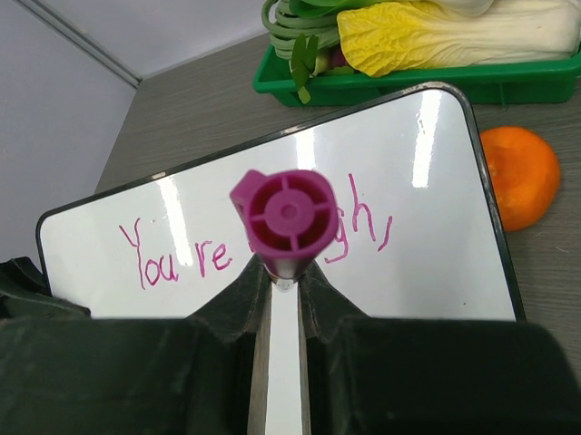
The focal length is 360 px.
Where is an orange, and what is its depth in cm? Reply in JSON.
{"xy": [523, 163], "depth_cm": 26.5}
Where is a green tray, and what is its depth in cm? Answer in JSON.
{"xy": [531, 82], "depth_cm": 29.8}
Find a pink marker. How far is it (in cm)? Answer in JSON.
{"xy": [287, 208], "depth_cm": 6.1}
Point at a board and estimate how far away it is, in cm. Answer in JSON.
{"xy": [152, 246], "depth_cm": 31.7}
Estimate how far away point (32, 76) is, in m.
0.73
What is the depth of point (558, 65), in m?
0.27
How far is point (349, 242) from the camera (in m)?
0.25
